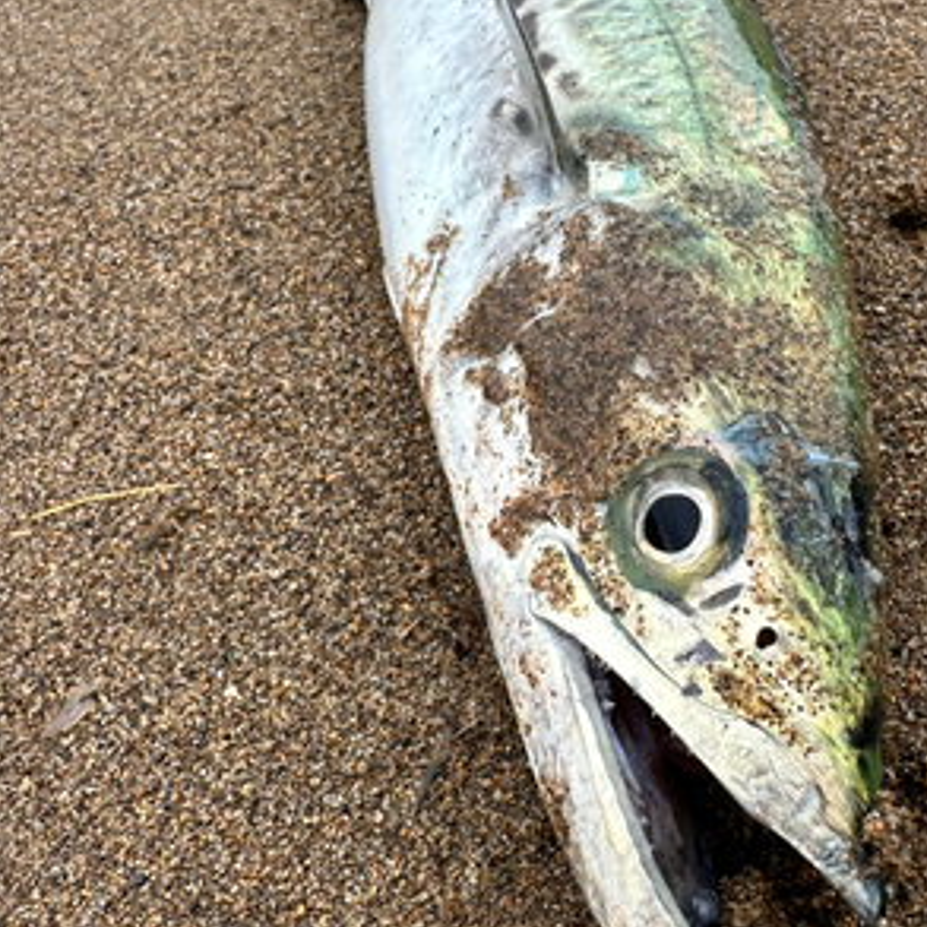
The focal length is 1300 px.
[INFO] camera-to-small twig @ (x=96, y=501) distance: 23.2 cm
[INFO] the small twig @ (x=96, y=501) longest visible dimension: 3.2 cm
